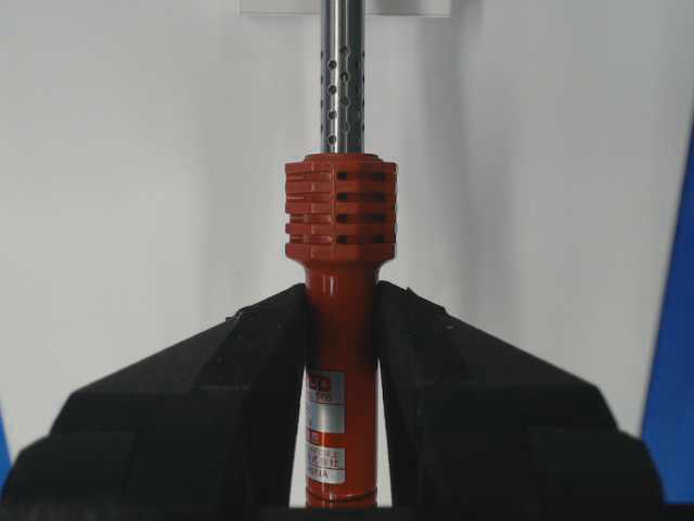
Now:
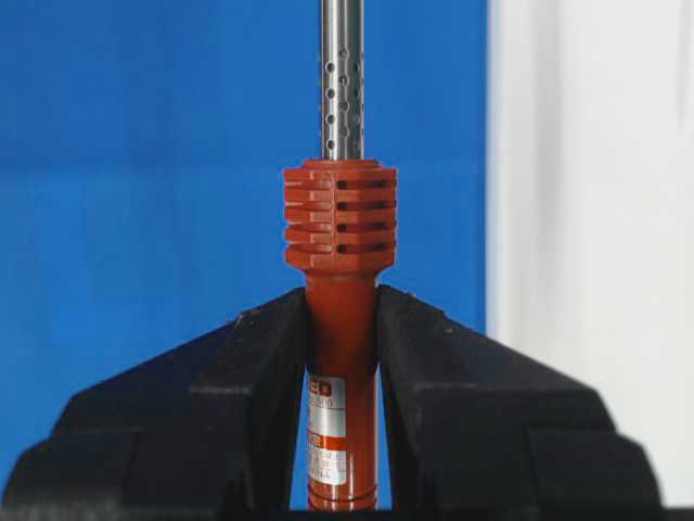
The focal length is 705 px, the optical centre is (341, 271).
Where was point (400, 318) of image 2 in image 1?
on the gripper
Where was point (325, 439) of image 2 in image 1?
moved
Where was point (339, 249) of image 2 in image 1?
moved
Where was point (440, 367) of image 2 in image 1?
on the gripper
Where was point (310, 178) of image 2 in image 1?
moved
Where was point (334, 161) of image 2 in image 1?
moved
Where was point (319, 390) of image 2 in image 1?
moved
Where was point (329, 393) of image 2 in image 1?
moved
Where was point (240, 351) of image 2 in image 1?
on the gripper
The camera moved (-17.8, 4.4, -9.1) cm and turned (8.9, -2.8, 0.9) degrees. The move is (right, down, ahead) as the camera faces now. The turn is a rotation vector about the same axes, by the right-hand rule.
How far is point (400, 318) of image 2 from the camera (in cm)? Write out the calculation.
Same point in image 1: it moves with the camera, so can't triangulate
Depth by eye ≈ 12.4 cm
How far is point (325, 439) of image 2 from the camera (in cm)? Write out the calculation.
Same point in image 1: it moved, so can't triangulate
Depth by eye ≈ 15.4 cm
